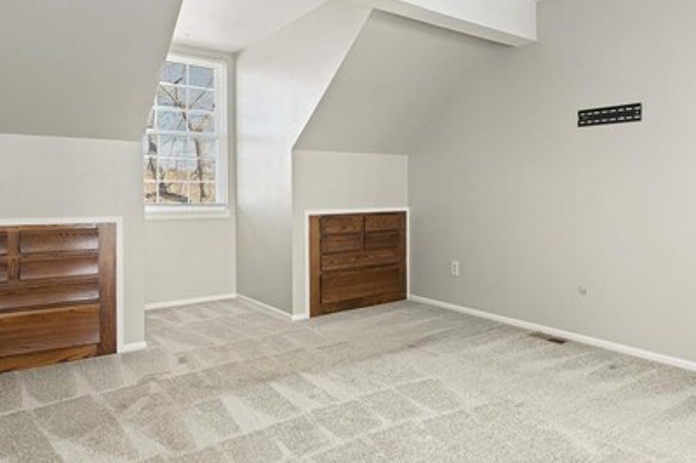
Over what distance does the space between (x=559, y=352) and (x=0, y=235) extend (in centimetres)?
352

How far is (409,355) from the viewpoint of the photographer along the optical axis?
3.47m

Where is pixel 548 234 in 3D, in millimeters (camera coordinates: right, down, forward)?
(1485, 16, 3771)

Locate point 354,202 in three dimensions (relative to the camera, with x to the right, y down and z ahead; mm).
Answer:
(74, -270, 4826)

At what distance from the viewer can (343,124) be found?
4400 millimetres

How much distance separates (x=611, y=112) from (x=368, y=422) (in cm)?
243

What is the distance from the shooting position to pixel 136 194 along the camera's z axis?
3.77 m

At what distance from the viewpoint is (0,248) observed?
341cm

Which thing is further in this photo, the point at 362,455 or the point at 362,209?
the point at 362,209

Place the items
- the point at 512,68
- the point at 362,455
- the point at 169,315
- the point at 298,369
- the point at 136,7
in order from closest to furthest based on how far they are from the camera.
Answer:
the point at 362,455 → the point at 136,7 → the point at 298,369 → the point at 512,68 → the point at 169,315

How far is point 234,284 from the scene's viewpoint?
5.44 m

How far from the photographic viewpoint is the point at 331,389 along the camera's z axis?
9.71 feet

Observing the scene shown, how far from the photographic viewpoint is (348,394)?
9.43 ft

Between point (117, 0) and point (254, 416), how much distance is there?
2.15m

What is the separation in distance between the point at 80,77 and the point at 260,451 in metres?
2.27

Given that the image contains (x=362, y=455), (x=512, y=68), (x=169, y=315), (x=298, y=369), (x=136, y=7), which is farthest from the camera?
(x=169, y=315)

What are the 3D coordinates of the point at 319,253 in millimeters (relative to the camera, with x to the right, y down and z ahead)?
(-223, 175, 4601)

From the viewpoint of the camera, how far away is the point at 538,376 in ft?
9.89

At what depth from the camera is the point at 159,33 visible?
116 inches

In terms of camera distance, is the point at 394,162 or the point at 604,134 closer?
the point at 604,134

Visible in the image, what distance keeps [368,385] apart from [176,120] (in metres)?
3.36

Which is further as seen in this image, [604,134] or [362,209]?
[362,209]

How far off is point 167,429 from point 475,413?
4.64 ft
